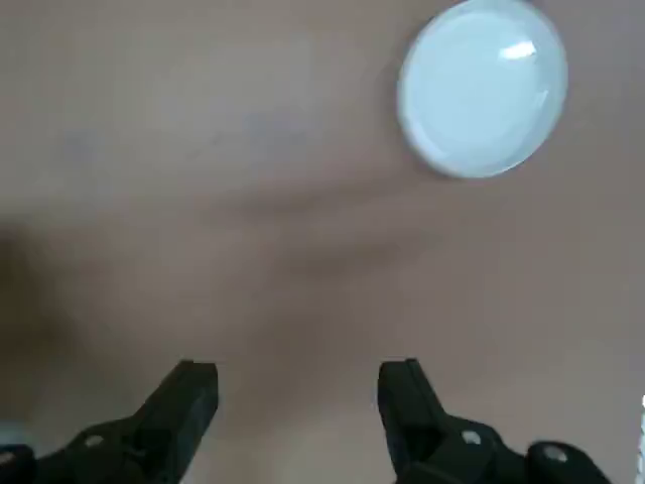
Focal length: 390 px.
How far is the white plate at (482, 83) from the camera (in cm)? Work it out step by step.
Physical size: about 19.1 cm
Edges: (398, 88), (565, 88)
Apparent size = 565 - 398 = 167 px
Depth = focal length * physical size / apparent size = 390 * 19.1 / 167 = 44.6 cm
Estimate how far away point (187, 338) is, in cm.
48.9
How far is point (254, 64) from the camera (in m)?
0.413
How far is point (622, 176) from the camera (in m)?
0.481
